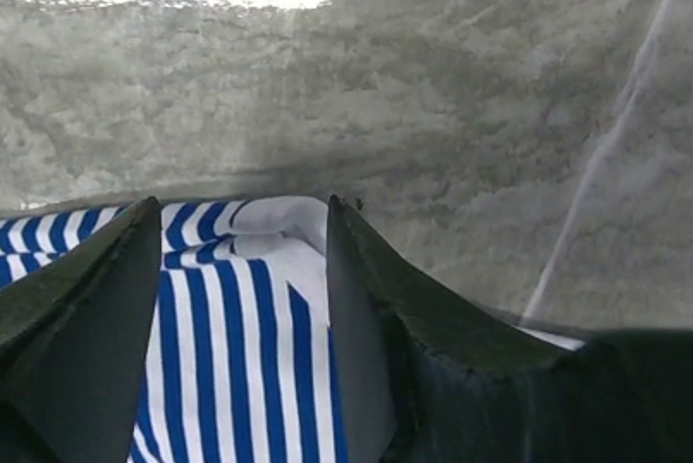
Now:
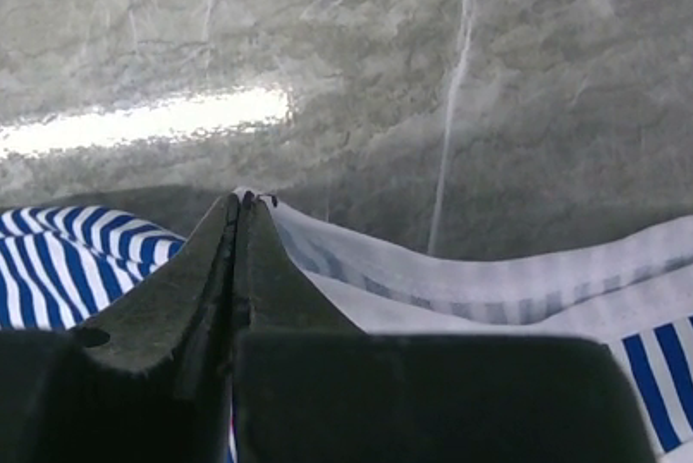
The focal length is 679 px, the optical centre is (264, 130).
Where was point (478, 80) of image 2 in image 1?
[631, 155]
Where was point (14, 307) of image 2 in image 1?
hidden
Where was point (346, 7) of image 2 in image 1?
[480, 30]
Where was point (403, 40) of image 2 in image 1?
[545, 86]
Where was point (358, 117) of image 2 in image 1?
[464, 168]
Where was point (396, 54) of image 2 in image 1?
[532, 101]
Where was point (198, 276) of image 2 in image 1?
on the gripper
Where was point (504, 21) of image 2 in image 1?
[686, 89]
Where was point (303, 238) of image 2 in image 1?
hidden
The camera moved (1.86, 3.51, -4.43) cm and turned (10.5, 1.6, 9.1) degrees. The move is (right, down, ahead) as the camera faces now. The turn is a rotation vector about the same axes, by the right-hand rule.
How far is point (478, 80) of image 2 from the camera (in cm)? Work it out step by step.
In image 1: (631, 155)
Lens distortion: small
Corrected for the turn = (631, 155) rotated by (-10.5, -1.6, -9.1) degrees = (622, 222)
Disparity in x = 622 - 478 = 144 px
Pixels from centre = 622 - 264 = 358 px
Depth = (focal length * move right - pixels from centre * move ahead) / disparity = (679 * 1.86 - 358 * (-4.43)) / 144 = (1262.94 - (-1585.94)) / 144 = 2848.88 / 144 = 19.8 cm
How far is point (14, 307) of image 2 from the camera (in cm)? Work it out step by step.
In image 1: hidden, so can't triangulate
Depth by eye: about 23.2 cm
